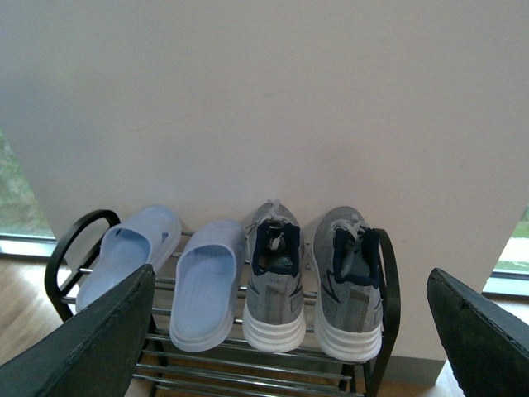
how much distance between gripper fingers and the sneaker at (273, 316)
A) 9.5 centimetres
B) 22.7 centimetres
C) 14.7 centimetres
D) 35.1 centimetres
D
